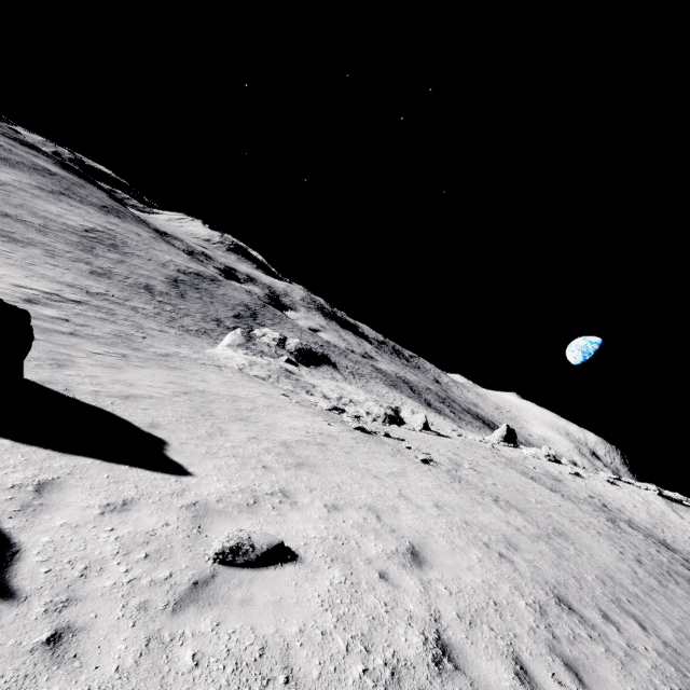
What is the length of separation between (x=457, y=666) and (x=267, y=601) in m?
2.40

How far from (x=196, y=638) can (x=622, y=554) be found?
1554cm

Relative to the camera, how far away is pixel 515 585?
21.8 feet

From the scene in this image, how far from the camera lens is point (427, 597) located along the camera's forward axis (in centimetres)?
526

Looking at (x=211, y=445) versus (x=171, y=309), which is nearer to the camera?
(x=211, y=445)

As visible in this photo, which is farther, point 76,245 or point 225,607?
point 76,245

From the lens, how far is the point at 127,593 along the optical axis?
11.8 ft

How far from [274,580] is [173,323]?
43509 millimetres

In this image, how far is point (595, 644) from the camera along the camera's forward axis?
5.79m

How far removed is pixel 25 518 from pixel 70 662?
2.31 metres

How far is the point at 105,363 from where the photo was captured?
14.0 metres

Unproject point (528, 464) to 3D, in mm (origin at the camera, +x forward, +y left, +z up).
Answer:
(30500, -16251, -10532)

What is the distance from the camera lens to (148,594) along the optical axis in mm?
3674

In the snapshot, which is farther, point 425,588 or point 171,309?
point 171,309

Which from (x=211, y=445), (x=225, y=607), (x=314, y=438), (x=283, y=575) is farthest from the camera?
(x=314, y=438)

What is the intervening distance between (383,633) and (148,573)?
2885 millimetres

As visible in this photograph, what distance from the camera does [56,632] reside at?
2977 mm

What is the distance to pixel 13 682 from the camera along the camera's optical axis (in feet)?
8.25

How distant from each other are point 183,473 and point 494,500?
1171 centimetres

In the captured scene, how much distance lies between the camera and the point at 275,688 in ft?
10.2

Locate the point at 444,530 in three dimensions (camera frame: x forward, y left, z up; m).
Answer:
(8.35, -2.41, -4.50)

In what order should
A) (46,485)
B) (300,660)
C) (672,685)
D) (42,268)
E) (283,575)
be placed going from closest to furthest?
(300,660)
(283,575)
(46,485)
(672,685)
(42,268)

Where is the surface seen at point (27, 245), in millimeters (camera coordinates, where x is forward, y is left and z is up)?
(43125, 39688, 12466)
